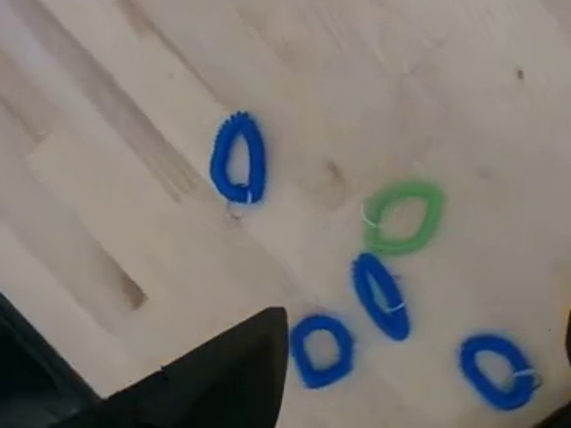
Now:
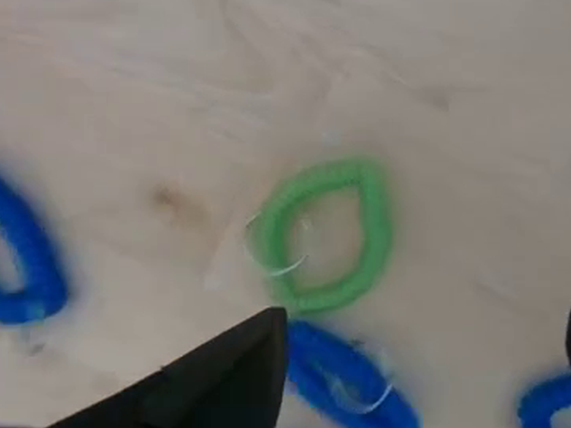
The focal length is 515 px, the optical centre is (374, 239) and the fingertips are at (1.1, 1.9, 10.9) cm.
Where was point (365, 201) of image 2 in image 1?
[429, 208]
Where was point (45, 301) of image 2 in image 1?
[252, 195]
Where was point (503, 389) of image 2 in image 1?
[457, 329]
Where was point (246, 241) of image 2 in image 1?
[363, 205]
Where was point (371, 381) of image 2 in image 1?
[395, 298]
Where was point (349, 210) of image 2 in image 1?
[420, 209]
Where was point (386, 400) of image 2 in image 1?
[399, 309]
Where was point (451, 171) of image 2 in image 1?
[475, 210]
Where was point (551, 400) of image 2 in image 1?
[481, 344]
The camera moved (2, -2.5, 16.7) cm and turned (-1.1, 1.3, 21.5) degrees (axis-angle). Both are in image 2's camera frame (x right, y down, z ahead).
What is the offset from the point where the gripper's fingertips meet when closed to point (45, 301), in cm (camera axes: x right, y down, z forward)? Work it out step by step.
In image 1: (252, 195)
Lens distortion: small
With the camera's turn undone = (252, 195) rotated by (1.1, -1.3, -21.5) degrees = (230, 235)
Shift in x = 230 - 45 = 185 px
Pixels from centre = 230 - 374 = -144 px
Depth = (focal length · move right - pixels from centre · move ahead) / shift = (515 · 2 - (-144) · 16.7) / 185 = (1030 - (-2404.8)) / 185 = 3434.8 / 185 = 18.6 cm
Right of the camera ≈ -12.1 cm
Down from the camera ≈ 2.3 cm
From the fingertips = (right, down, depth) - fingertips = (-12.1, 2.3, 18.6) - (1.1, 1.9, 10.9) = (-13.2, 0.4, 7.7) cm
If I closed now, would that point be between the fingertips? no
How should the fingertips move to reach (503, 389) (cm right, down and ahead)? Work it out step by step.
In image 1: (457, 329)
Lens distortion: small
With the camera's turn undone = (457, 329) rotated by (1.1, -1.3, -21.5) degrees = (470, 285)
Shift in y = 285 - 389 = -104 px
Pixels from centre = 285 - 239 = 46 px
Depth = (focal length · move down - pixels from centre · move ahead) / shift = (515 · (-2.5) - 46 · 16.7) / (-104) = (-1287.5 - 768.2) / (-104) = -2055.7 / (-104) = 19.8 cm
Right of the camera = (x - centre x) · depth / focal length = (503 - 374) · 19.8 / 515 = 5.0 cm
Down from the camera = (y - centre y) · depth / focal length = (389 - 239) · 19.8 / 515 = 5.8 cm
From the fingertips = (right, down, depth) - fingertips = (5.0, 5.8, 19.8) - (1.1, 1.9, 10.9) = (3.9, 3.9, 8.9) cm
If I closed now, would that point be between the fingertips? no
